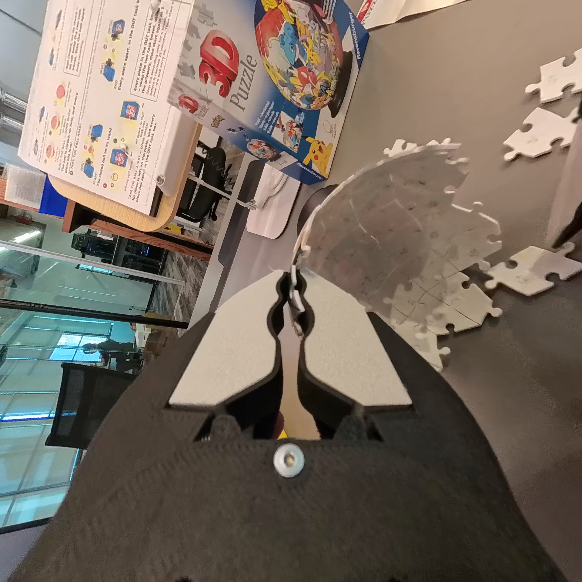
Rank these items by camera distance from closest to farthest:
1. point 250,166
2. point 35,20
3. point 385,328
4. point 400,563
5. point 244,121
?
point 400,563 → point 385,328 → point 244,121 → point 250,166 → point 35,20

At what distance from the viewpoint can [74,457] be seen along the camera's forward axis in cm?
419.5

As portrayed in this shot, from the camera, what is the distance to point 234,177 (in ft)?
9.700

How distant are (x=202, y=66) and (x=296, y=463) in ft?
1.015

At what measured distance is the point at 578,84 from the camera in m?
0.142

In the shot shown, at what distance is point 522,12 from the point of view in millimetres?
176

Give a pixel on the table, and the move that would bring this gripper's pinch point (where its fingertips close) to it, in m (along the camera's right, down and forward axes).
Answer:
(441, 94), offset (0.132, -0.162, 0.072)

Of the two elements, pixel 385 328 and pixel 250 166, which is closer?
pixel 385 328

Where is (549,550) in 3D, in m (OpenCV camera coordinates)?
(0.124, 0.124, 0.117)

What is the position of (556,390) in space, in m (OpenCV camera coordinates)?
(0.137, 0.051, 0.126)

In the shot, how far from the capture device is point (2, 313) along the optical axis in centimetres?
436.7

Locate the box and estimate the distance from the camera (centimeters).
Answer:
(277, 81), 26.4 centimeters

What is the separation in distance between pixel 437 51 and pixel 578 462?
1.065 feet

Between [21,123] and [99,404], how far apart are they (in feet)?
13.097

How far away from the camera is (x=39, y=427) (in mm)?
4282

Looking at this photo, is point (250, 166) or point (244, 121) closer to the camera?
point (244, 121)

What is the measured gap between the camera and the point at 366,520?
4.1 centimetres

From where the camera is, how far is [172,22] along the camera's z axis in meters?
0.307

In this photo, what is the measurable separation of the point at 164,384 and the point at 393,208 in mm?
153
